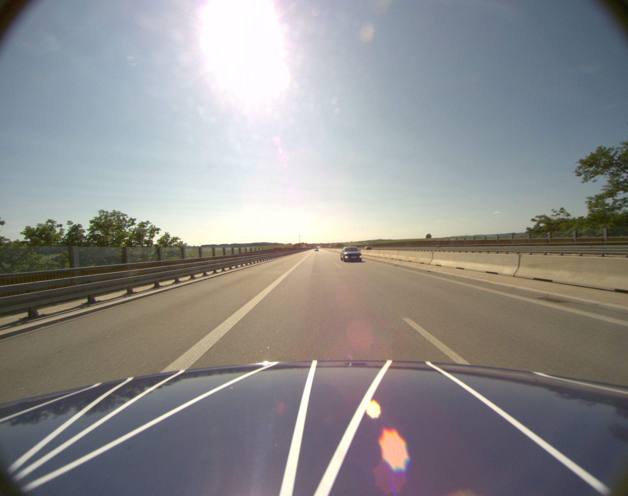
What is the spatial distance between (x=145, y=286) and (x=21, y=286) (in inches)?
111

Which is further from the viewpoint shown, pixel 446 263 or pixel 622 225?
pixel 622 225

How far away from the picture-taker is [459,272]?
35.8ft

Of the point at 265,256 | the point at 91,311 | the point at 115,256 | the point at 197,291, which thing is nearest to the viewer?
the point at 91,311

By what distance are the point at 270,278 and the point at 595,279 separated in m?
12.0

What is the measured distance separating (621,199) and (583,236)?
406 centimetres

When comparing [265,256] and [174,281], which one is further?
[265,256]

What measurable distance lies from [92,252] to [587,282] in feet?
80.2

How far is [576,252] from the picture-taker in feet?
57.5

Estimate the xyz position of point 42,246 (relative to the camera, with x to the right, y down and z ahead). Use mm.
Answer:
(-14687, -222, 11884)

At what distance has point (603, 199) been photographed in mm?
20654

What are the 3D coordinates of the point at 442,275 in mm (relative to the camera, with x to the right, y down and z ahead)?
(6303, 1210, 10902)

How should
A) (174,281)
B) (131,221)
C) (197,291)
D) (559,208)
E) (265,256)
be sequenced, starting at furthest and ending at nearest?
(559,208) → (265,256) → (131,221) → (174,281) → (197,291)

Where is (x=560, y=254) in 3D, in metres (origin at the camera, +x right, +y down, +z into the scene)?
(21.02, 0.36, 18.95)

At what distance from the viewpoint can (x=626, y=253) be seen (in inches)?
581

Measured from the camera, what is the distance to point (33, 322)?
515cm

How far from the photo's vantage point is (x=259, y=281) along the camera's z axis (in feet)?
37.1

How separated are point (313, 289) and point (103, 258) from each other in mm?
16042

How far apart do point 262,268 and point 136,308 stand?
464 inches

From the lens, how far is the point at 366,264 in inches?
765

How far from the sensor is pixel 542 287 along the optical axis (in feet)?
22.3

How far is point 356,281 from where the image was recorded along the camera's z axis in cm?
1052

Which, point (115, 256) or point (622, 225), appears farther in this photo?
point (622, 225)
